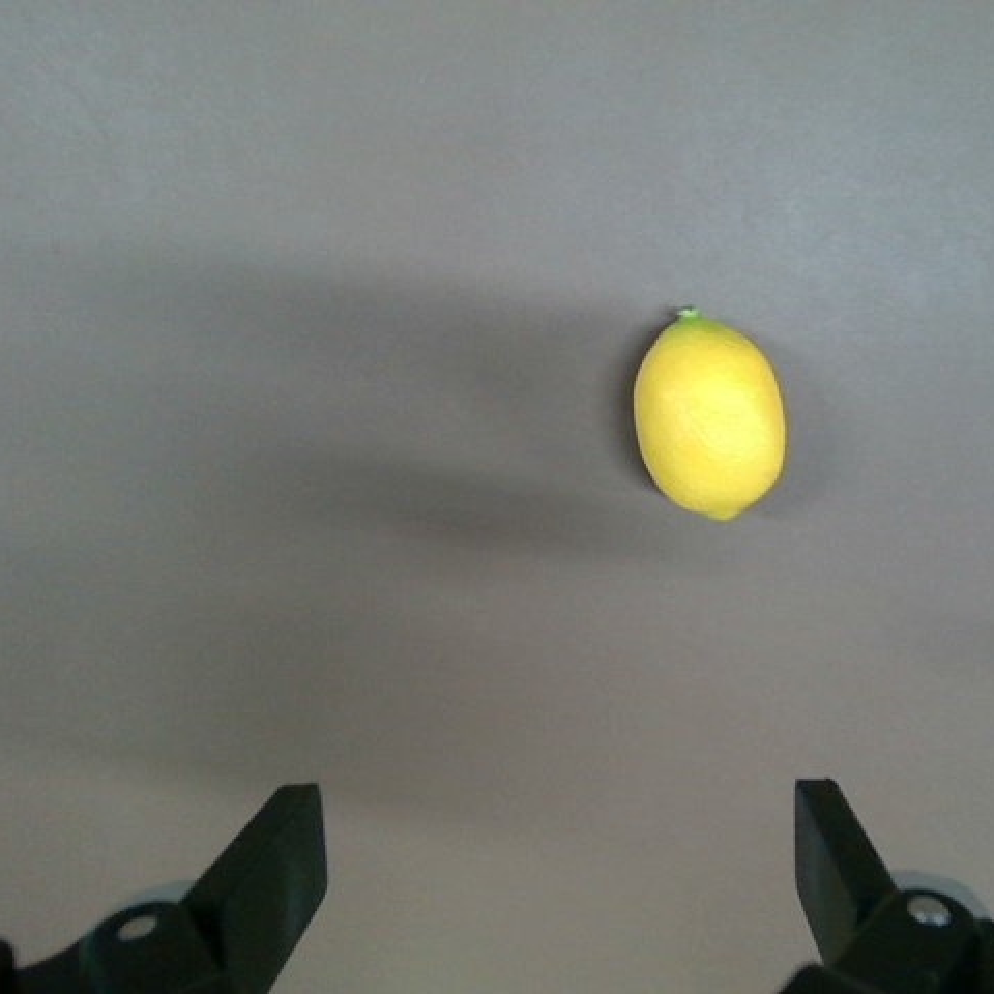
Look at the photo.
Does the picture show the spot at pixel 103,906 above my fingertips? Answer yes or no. no
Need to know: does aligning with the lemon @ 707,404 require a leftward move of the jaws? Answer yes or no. no
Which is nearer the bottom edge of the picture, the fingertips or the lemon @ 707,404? the fingertips
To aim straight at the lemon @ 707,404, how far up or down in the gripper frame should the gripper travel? up: 7.9 cm
